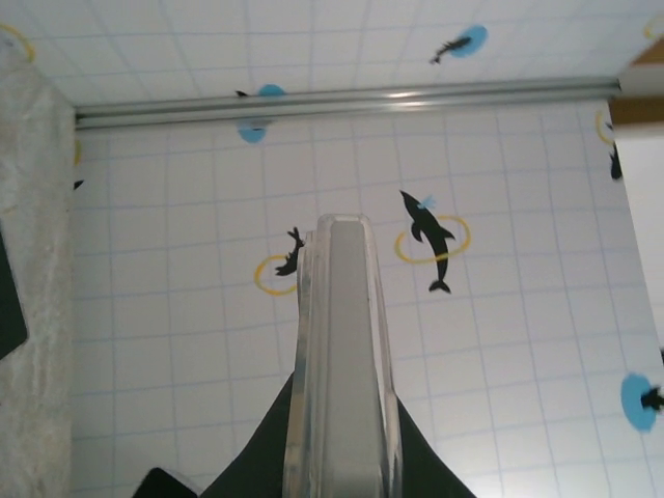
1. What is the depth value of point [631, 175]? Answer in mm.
1097 millimetres
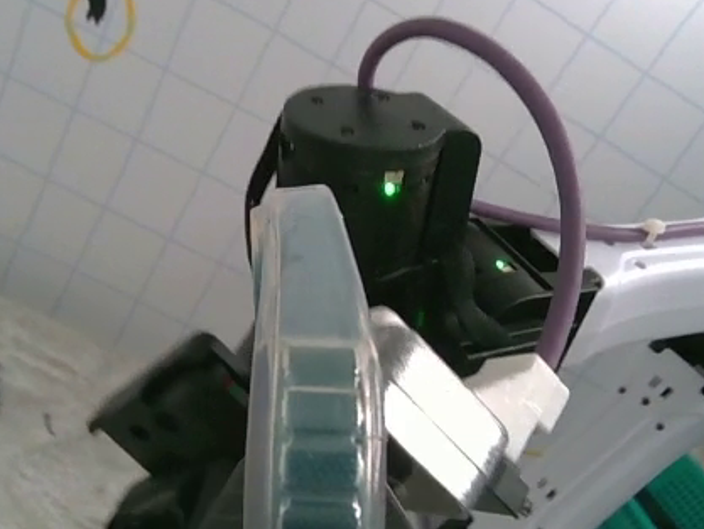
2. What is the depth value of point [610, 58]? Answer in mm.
689 millimetres
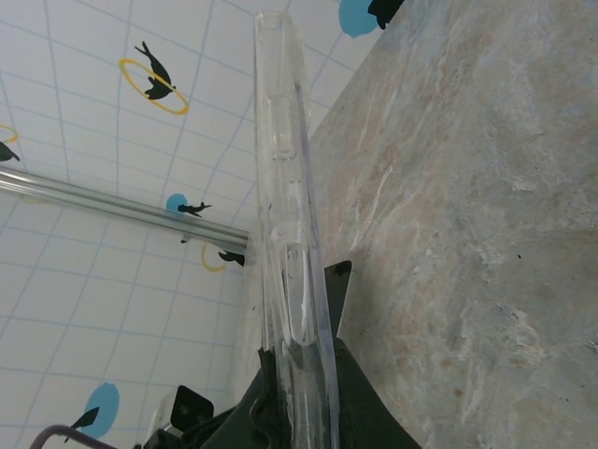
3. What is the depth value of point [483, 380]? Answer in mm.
183 millimetres
